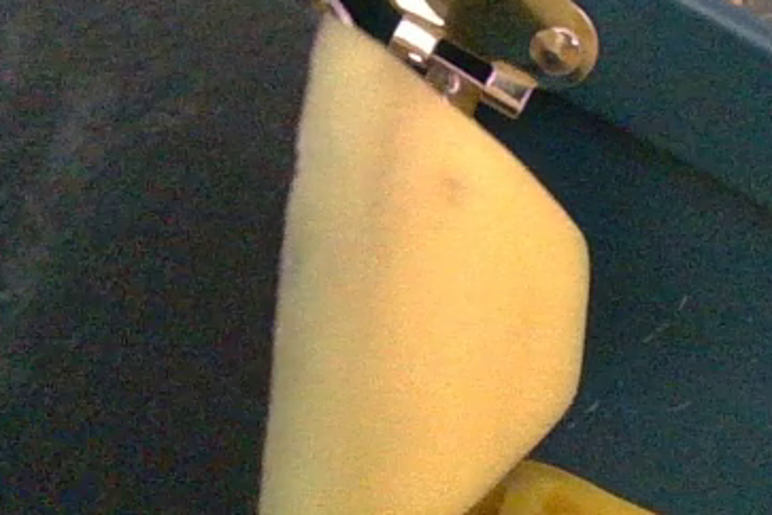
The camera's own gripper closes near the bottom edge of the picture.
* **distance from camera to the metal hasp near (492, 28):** 7.0 cm
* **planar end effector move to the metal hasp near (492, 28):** right 0.1 cm / up 5.4 cm
